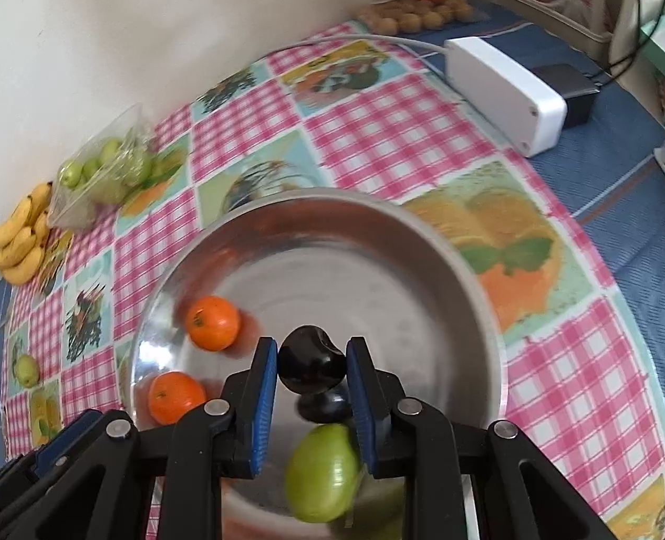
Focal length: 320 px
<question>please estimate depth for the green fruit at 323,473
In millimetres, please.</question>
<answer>132 millimetres</answer>
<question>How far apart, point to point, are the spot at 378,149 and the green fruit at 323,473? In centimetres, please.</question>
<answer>22.3 centimetres</answer>
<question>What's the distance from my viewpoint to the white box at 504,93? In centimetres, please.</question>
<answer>18.3 centimetres</answer>
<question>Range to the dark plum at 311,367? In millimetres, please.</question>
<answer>116 millimetres</answer>
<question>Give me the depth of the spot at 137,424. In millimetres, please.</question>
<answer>175 millimetres</answer>
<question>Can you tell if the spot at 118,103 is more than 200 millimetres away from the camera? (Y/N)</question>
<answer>Y</answer>
